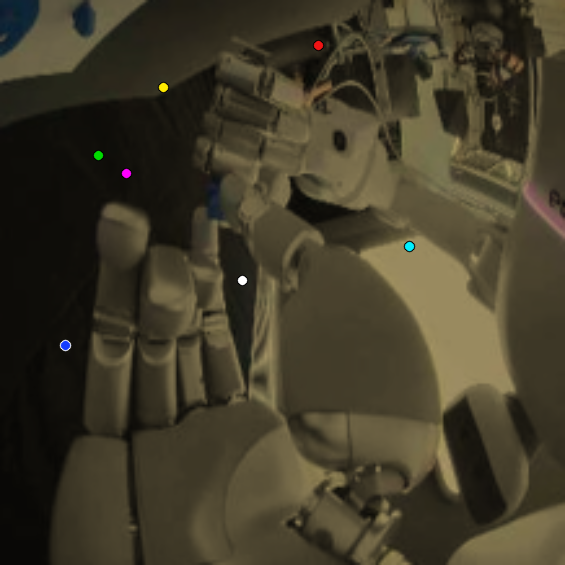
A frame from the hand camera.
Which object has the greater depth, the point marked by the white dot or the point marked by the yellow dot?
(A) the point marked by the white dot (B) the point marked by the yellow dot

(A) the point marked by the white dot

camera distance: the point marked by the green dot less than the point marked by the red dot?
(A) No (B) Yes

(B) Yes

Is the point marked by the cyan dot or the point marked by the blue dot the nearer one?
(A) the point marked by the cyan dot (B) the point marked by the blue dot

(B) the point marked by the blue dot

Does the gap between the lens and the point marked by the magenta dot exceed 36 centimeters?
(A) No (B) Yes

(B) Yes

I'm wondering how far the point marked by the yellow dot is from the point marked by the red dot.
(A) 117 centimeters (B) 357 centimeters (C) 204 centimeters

(A) 117 centimeters

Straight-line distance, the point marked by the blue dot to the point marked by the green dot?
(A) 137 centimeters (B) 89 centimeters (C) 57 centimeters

(C) 57 centimeters

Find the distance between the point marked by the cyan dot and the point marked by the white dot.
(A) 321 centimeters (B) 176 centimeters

(B) 176 centimeters

